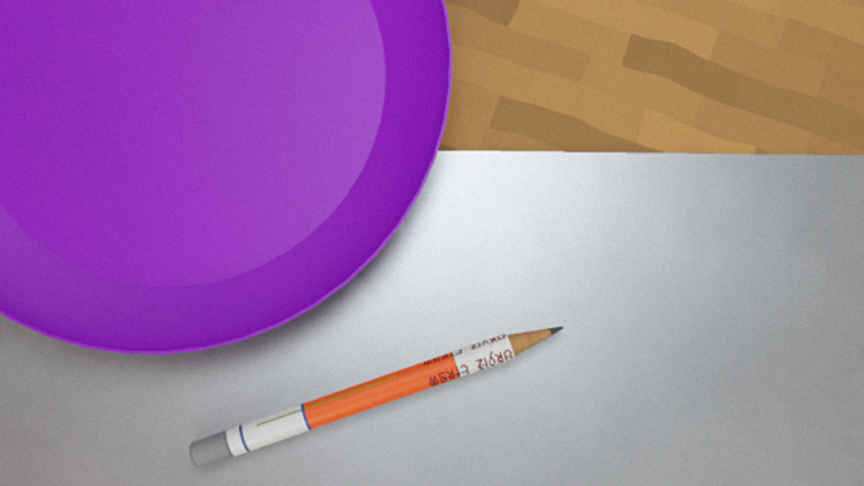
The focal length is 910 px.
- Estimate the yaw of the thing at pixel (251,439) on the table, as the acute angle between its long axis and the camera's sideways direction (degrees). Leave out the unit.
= 19
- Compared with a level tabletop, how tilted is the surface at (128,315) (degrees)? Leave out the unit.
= 30
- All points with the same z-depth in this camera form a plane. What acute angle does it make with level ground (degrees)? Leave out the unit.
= 8
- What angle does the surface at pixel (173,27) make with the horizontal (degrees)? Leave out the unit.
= 0
